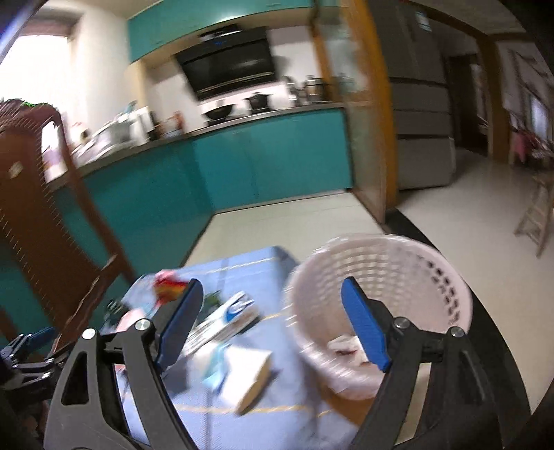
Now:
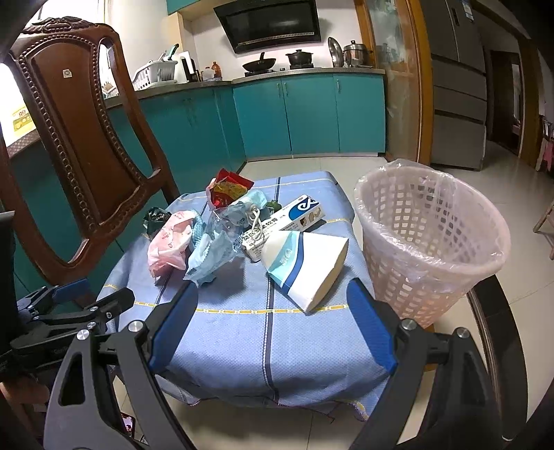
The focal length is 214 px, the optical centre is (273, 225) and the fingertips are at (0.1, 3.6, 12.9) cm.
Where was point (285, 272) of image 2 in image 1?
[214, 381]
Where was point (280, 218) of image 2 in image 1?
[217, 320]
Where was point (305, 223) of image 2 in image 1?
[240, 324]
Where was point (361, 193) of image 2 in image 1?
[295, 290]
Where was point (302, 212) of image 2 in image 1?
[235, 314]
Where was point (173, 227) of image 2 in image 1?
[124, 329]
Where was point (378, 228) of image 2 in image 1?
[302, 343]
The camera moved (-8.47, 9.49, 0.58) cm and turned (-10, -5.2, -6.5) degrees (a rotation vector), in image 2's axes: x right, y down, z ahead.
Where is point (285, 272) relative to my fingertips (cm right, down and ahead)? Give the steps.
In image 1: (214, 381)
Lens distortion: too large to triangulate
Depth by eye ~ 23.8 cm
Right of the camera = (x - centre x) * depth / focal length = (285 - 273) * 23.8 / 214 = 1.3 cm
Down from the camera = (y - centre y) * depth / focal length = (272 - 225) * 23.8 / 214 = 5.2 cm
Offset = (right, down, depth) - fingertips = (1.3, 5.2, 23.8) - (0.1, 3.6, 12.9) = (1.2, 1.6, 10.9) cm
Between the fingers? no
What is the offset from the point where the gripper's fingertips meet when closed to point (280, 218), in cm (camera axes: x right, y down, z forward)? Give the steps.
In image 1: (217, 320)
Lens distortion: too large to triangulate
Depth by eye ~ 32.3 cm
Right of the camera = (x - centre x) * depth / focal length = (280 - 273) * 32.3 / 214 = 1.1 cm
Down from the camera = (y - centre y) * depth / focal length = (218 - 225) * 32.3 / 214 = -1.1 cm
Offset = (right, down, depth) - fingertips = (1.1, -1.1, 32.3) - (0.1, 3.6, 12.9) = (1.0, -4.7, 19.4) cm
Between the fingers? no
